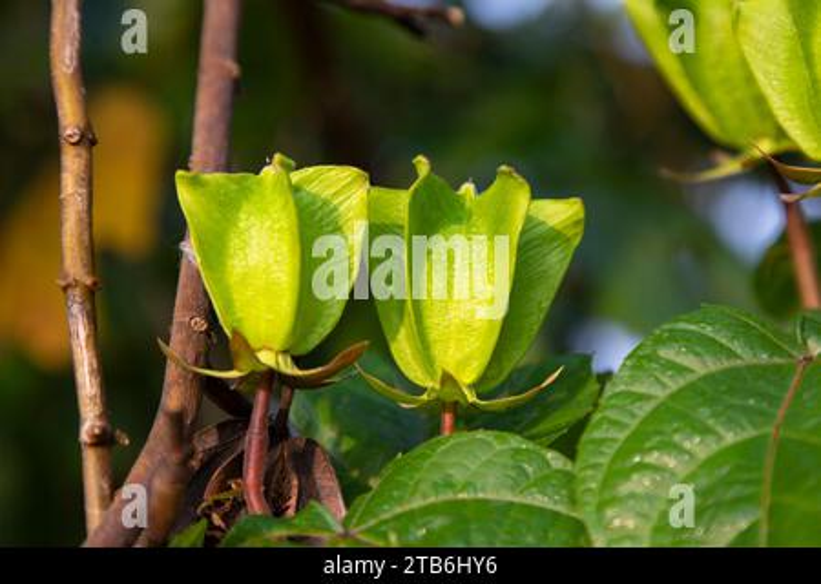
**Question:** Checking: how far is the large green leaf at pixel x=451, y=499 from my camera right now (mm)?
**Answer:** 403 millimeters.

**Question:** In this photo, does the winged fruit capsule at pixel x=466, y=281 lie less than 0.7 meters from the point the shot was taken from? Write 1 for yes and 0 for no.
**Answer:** 1

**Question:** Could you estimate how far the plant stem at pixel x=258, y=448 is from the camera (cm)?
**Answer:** 40.4 centimeters.

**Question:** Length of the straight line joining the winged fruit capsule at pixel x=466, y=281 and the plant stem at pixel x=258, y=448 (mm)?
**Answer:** 57 millimeters.

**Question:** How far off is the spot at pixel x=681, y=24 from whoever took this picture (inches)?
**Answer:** 18.8 inches.

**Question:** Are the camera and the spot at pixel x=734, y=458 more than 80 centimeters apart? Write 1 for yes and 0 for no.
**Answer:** 0

